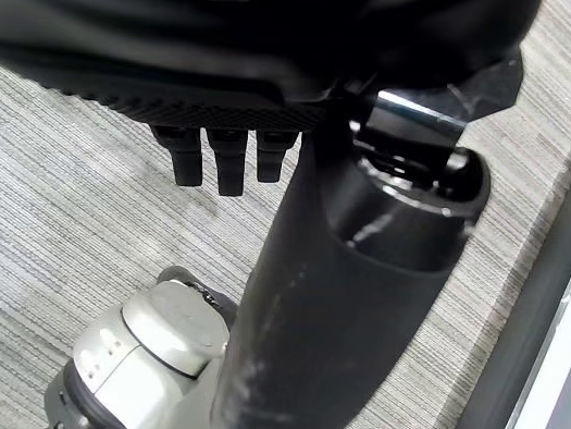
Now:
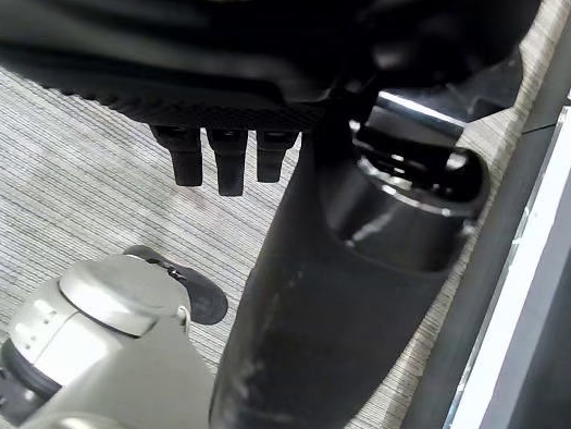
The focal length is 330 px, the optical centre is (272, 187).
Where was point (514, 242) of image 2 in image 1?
[563, 300]
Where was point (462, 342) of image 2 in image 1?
[500, 404]
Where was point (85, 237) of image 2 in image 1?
[128, 254]
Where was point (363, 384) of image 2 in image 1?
on the gripper
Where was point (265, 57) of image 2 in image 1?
on the gripper
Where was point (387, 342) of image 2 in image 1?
on the gripper
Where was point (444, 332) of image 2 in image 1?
[480, 390]
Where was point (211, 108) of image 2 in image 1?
on the gripper
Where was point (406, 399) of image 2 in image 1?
out of view
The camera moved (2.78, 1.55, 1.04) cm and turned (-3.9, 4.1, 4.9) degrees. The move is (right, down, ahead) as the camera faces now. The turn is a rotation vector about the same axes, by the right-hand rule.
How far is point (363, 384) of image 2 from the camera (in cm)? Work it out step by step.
In image 1: it moves with the camera, so can't triangulate
Depth ≈ 7.5 cm
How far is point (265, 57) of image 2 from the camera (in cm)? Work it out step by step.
In image 1: it moves with the camera, so can't triangulate
Depth ≈ 5.8 cm
